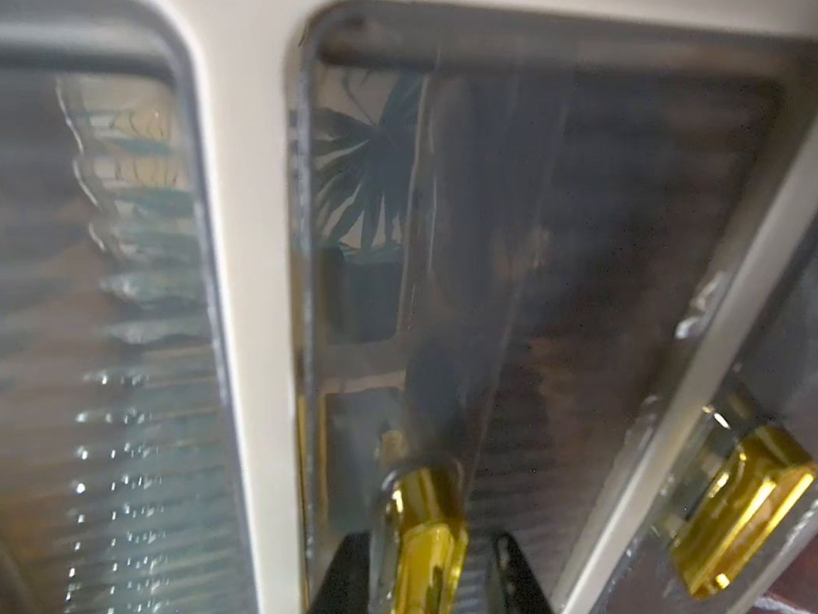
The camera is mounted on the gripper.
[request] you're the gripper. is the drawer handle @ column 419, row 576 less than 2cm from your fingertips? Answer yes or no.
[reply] yes
